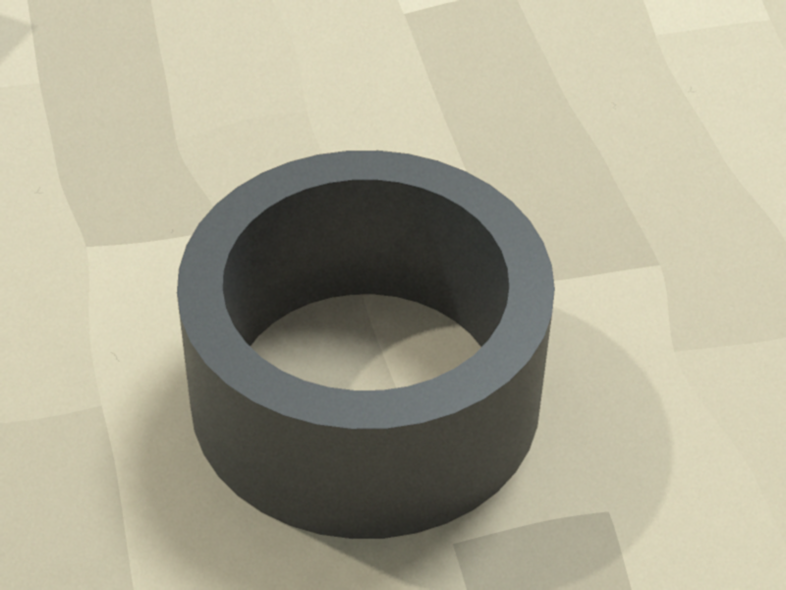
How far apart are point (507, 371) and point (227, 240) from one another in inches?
3.40

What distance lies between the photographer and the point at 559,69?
57.7 centimetres

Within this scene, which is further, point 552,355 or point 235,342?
point 552,355

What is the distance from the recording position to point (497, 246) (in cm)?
45.5

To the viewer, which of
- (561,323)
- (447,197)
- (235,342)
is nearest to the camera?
(235,342)

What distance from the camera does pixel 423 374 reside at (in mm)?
485

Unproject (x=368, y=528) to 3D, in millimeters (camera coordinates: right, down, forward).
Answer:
(-6, 62, 443)

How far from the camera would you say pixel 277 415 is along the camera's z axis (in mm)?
415

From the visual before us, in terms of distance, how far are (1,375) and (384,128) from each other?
0.503 ft

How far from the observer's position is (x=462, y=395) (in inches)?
16.47

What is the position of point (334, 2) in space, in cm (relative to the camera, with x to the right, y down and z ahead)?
(-2.1, -10.5, 60.0)

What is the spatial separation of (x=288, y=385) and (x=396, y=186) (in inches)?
3.10

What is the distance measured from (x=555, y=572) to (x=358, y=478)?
0.195 ft

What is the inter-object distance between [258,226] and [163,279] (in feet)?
0.189

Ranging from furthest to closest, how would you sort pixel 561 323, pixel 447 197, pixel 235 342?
pixel 561 323, pixel 447 197, pixel 235 342

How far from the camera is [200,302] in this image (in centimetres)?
43.8

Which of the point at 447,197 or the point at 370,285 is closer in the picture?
the point at 447,197

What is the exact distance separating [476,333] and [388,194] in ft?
0.166

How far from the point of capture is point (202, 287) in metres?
0.442

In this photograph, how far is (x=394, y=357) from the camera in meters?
0.489

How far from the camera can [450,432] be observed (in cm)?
42.0

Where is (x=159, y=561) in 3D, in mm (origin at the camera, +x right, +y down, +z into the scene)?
(-61, 70, 441)
